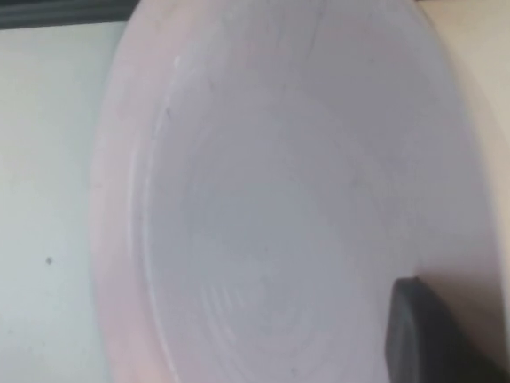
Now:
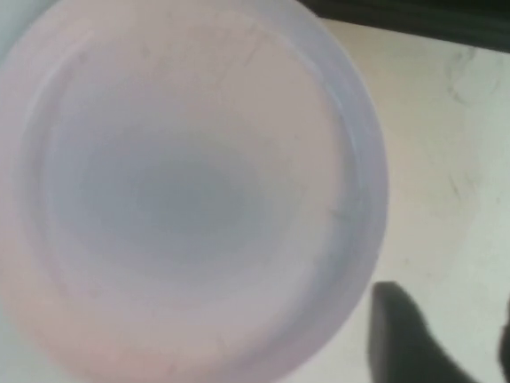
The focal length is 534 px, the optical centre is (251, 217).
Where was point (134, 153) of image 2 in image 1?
[211, 234]
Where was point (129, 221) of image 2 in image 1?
[223, 321]
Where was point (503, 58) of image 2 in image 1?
out of view
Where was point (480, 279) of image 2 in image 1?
out of view
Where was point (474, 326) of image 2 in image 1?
out of view
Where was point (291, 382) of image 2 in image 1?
out of view
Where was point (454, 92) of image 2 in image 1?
out of view
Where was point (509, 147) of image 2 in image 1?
out of view
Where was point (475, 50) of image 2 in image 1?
out of view
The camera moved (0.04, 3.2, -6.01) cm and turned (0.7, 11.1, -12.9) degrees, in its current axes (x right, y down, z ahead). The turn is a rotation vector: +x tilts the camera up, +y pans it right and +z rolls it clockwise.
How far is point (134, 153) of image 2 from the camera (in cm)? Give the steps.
Same point in image 1: (211, 234)
Lens distortion: small
With the camera's turn undone = (211, 234) rotated by (-0.7, -11.1, 12.9) degrees = (101, 220)
Parallax in y = 220 - 153 = 67 px
Pixels from centre = 220 - 217 = 3 px
Depth = (focal length · move down - pixels from centre · move ahead) / parallax = (534 · 3.2 - 3 · (-6.01)) / 67 = (1708.8 - (-18.03)) / 67 = 1726.83 / 67 = 25.8 cm
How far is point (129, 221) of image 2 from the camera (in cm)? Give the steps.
Same point in image 1: (223, 321)
Lens distortion: small
With the camera's turn undone = (223, 321) rotated by (-0.7, -11.1, 12.9) degrees = (93, 310)
Parallax in y = 310 - 221 = 89 px
Pixels from centre = 310 - 217 = 93 px
Depth = (focal length · move down - pixels from centre · move ahead) / parallax = (534 · 3.2 - 93 · (-6.01)) / 89 = (1708.8 - (-558.93)) / 89 = 2267.73 / 89 = 25.5 cm
